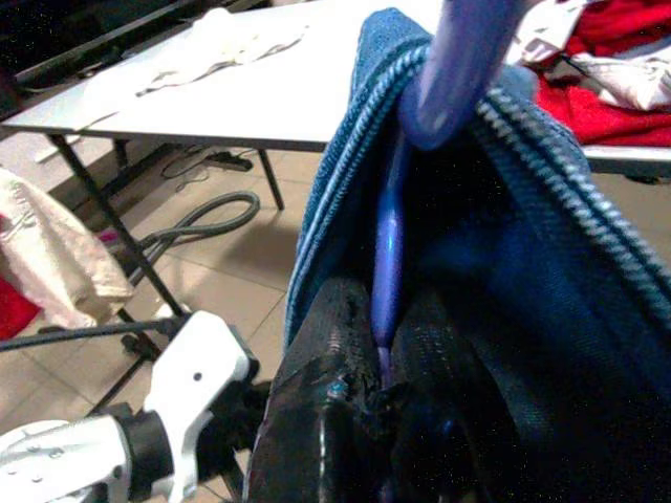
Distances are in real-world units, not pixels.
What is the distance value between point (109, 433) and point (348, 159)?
22.9 cm

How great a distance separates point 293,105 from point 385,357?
1.824 ft

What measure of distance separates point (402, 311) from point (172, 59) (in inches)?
35.39

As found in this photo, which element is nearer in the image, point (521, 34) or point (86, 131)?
point (521, 34)

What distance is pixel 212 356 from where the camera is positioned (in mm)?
228

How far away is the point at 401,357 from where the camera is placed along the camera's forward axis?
0.208 ft

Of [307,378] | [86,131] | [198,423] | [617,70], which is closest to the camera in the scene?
[307,378]

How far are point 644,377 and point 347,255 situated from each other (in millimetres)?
52

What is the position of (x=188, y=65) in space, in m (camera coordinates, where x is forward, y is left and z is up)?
(0.816, 0.282, 0.357)

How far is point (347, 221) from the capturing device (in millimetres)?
78

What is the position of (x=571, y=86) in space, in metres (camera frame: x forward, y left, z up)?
(0.393, -0.226, 0.153)

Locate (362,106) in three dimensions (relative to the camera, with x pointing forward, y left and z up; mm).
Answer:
(66, -5, 22)

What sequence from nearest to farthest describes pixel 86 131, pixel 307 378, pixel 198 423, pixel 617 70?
pixel 307 378 → pixel 198 423 → pixel 617 70 → pixel 86 131

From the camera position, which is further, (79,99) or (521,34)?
(79,99)

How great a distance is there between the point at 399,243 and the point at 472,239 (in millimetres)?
37

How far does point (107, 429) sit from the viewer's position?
0.227 meters

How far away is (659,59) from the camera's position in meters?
0.355

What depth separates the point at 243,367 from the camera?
22.4 centimetres

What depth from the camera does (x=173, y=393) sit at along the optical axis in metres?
0.233

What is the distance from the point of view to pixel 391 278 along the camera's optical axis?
7.1 centimetres

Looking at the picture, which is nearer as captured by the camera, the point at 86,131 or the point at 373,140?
the point at 373,140

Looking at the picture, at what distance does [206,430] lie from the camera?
230mm

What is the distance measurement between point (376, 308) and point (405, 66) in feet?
0.125
